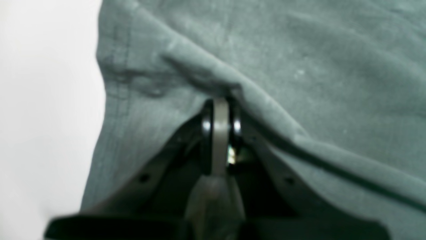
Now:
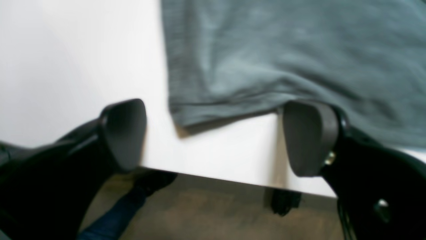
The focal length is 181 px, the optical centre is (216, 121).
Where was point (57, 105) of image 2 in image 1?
out of view
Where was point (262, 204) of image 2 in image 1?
out of view
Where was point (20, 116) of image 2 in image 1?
out of view
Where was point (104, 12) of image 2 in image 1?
out of view
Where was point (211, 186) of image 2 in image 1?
out of view
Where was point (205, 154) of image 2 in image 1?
out of view
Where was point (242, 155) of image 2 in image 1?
out of view
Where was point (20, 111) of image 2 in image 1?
out of view
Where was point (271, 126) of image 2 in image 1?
out of view
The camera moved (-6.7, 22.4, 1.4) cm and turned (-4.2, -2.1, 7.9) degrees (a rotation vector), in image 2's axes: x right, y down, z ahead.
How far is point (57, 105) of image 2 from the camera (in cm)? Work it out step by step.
In image 1: out of view, so can't triangulate
Estimated depth ≈ 13.0 cm
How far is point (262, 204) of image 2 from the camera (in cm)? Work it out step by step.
In image 1: out of view, so can't triangulate
Estimated depth ≈ 77.3 cm
